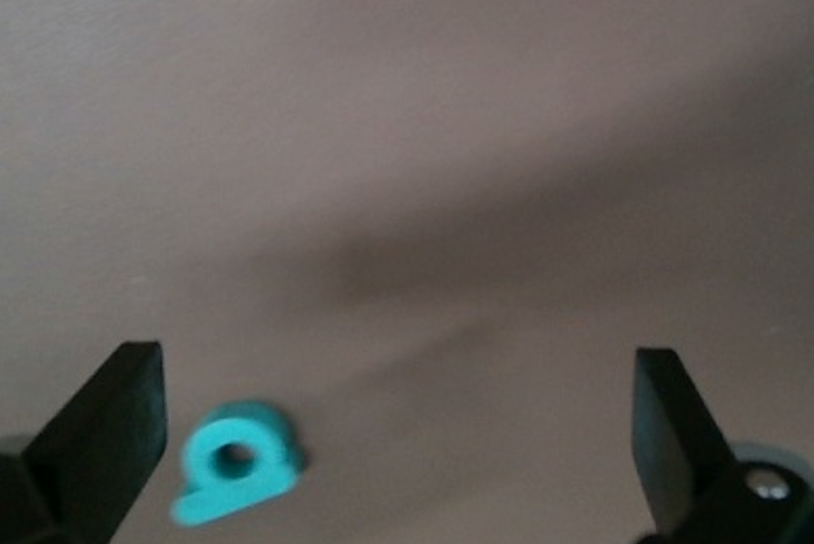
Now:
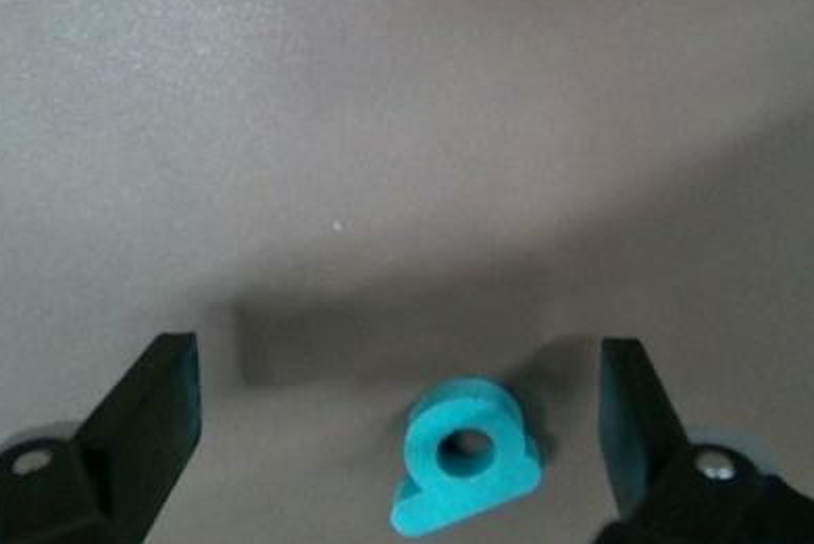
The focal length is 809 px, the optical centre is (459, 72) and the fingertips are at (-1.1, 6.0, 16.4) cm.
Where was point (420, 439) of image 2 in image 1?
[198, 449]
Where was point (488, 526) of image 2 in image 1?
[248, 519]
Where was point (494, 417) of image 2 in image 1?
[260, 434]
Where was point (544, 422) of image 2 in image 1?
[302, 437]
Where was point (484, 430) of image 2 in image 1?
[249, 444]
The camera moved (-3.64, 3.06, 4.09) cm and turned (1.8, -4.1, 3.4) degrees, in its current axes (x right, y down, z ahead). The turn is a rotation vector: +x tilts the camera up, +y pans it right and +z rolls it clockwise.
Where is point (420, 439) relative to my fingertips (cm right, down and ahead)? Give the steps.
Same point in image 1: (198, 449)
Lens distortion: small
Without the rotation = (198, 449) rotated by (-1.8, 4.1, -3.4) degrees = (280, 486)
Shift in x = 280 - 420 = -140 px
Pixels from centre = 280 - 459 = -179 px
Depth = (focal length * move right - pixels from centre * move ahead) / shift = (809 * (-3.64) - (-179) * 4.09) / (-140) = (-2944.76 - (-732.11)) / (-140) = -2212.65 / (-140) = 15.8 cm
Right of the camera = (x - centre x) * depth / focal length = (420 - 459) * 15.8 / 809 = -0.8 cm
Down from the camera = (y - centre y) * depth / focal length = (439 - 72) * 15.8 / 809 = 7.2 cm
From the fingertips = (right, down, depth) - fingertips = (-0.8, 7.2, 15.8) - (-1.1, 6.0, 16.4) = (0.3, 1.2, -0.6) cm
If I closed now, would that point be between the fingertips? maybe
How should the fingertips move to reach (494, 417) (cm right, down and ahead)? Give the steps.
Same point in image 1: (260, 434)
Lens distortion: small
Without the rotation = (260, 434) rotated by (-1.8, 4.1, -3.4) degrees = (340, 469)
Shift in x = 340 - 494 = -154 px
Pixels from centre = 340 - 459 = -119 px
Depth = (focal length * move right - pixels from centre * move ahead) / shift = (809 * (-3.64) - (-119) * 4.09) / (-154) = (-2944.76 - (-486.71)) / (-154) = -2458.05 / (-154) = 16.0 cm
Right of the camera = (x - centre x) * depth / focal length = (494 - 459) * 16.0 / 809 = 0.7 cm
Down from the camera = (y - centre y) * depth / focal length = (417 - 72) * 16.0 / 809 = 6.8 cm
From the fingertips = (right, down, depth) - fingertips = (0.7, 6.8, 16.0) - (-1.1, 6.0, 16.4) = (1.8, 0.8, -0.4) cm
If I closed now, would that point be between the fingertips? yes
